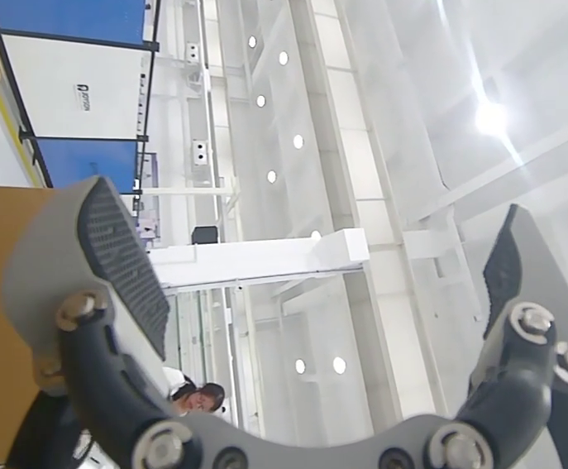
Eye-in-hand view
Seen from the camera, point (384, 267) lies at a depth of 6.7 m.
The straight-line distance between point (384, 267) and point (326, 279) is 1.3 m.
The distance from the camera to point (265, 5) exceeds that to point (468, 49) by 2.8 m.
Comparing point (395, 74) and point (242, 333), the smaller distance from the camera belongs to point (395, 74).
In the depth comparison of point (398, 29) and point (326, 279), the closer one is point (398, 29).
